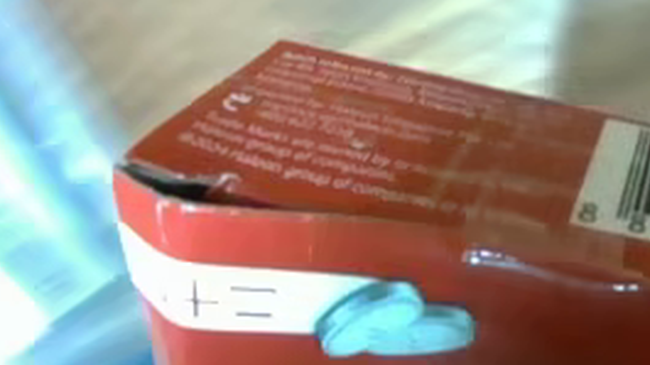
Relative to the camera, the surface at (207, 47) sits at a depth of twenty-three centimetres.
The range from the camera to the surface at (518, 329) is five centimetres.
The segment joining the surface at (118, 55) and the surface at (207, 47) has a length of three centimetres.
From where the picture was taken, the surface at (118, 55) is about twenty-five centimetres away.
The distance from the surface at (231, 13) to the surface at (195, 270) is seventeen centimetres.
